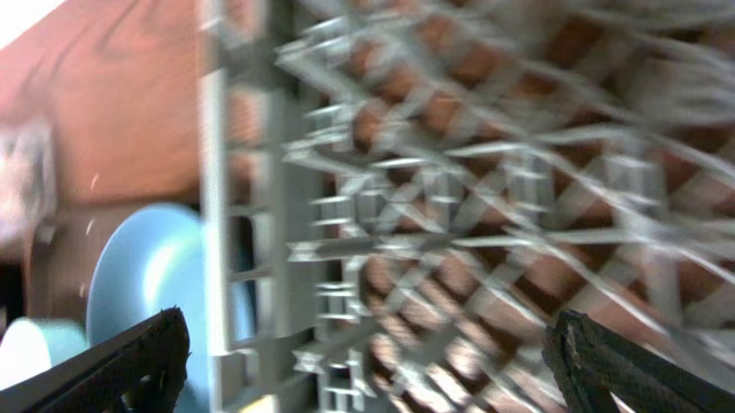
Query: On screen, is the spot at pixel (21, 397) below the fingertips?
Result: Yep.
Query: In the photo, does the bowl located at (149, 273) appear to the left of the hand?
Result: Yep.
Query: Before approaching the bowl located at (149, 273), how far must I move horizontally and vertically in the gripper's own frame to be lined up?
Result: 212 mm to the left, then 141 mm down.
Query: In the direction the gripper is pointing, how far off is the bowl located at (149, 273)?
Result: 230 mm.
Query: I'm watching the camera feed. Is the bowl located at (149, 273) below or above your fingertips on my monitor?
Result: Above.
